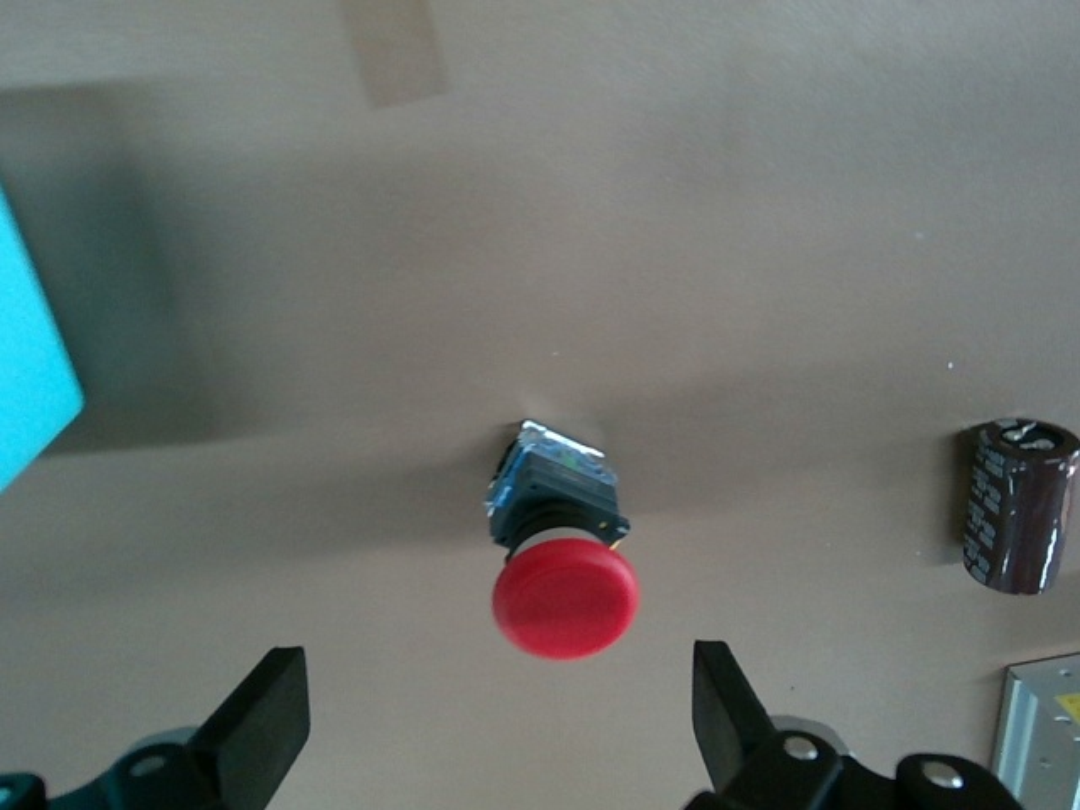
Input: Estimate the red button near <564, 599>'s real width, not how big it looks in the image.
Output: 38 millimetres
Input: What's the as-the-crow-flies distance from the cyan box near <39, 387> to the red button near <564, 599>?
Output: 165 millimetres
